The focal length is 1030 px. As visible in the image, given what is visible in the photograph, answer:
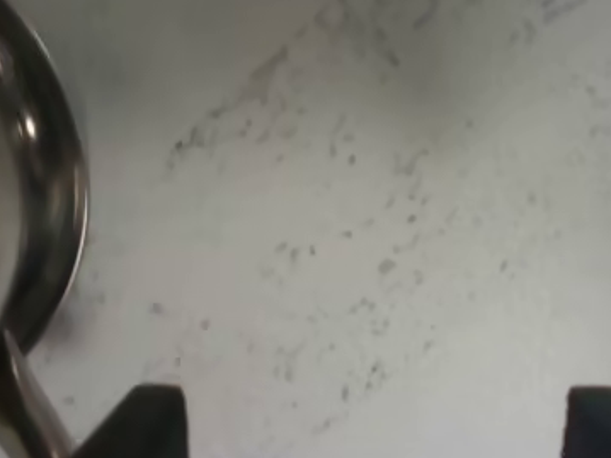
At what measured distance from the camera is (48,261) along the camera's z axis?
0.627 ft

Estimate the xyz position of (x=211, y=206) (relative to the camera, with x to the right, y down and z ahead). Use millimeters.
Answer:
(-17, -4, 188)

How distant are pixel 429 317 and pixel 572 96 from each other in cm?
4.8

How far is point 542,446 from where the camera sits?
0.651ft

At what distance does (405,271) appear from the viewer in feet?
0.622

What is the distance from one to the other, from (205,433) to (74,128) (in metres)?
0.063

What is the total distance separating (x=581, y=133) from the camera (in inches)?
7.10

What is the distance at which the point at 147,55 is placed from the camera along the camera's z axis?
0.181 metres

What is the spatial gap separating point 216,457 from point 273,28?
8.3 centimetres

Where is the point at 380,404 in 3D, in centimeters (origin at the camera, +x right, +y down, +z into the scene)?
(1.4, 3.3, 19.8)

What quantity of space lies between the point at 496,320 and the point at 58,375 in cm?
8.3

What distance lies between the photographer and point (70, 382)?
20.0 centimetres

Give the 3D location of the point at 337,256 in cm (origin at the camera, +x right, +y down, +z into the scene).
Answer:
(0.6, 0.5, 19.0)

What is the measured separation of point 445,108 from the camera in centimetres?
18.0

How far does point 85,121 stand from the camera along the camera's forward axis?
18.5 centimetres

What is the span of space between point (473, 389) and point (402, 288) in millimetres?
24

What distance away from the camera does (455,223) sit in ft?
0.612

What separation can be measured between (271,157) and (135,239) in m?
0.029
